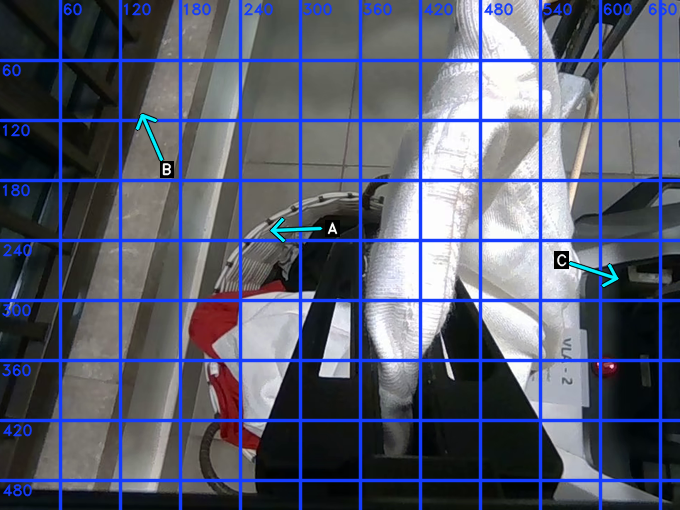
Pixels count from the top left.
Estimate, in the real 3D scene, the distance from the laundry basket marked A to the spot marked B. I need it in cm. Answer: approximately 35.8 centimetres
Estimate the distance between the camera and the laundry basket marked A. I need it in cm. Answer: approximately 64.0 centimetres
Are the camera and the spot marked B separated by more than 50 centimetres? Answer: yes
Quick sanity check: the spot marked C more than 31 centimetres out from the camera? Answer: yes
